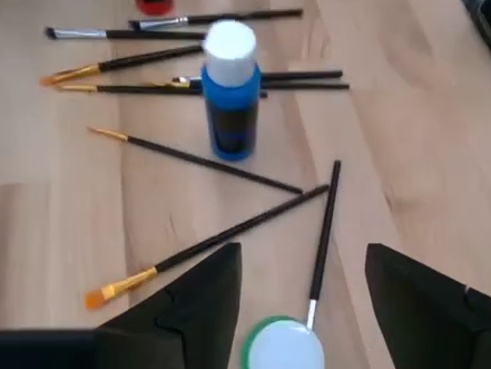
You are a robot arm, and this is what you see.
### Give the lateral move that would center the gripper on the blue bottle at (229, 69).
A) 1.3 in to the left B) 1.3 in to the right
A

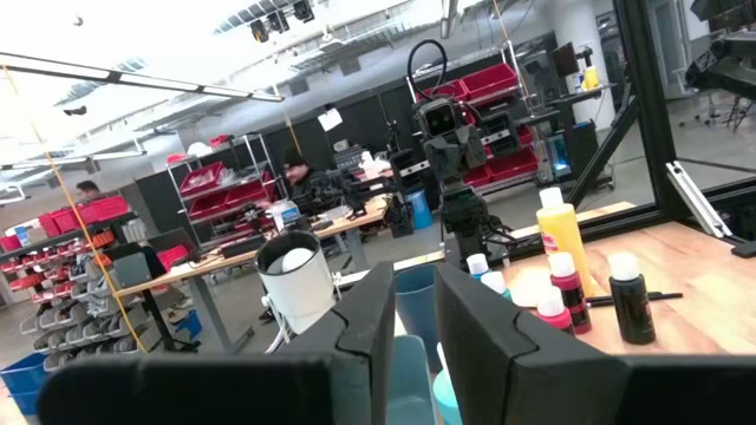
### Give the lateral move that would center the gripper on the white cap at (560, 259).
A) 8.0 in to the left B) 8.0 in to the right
B

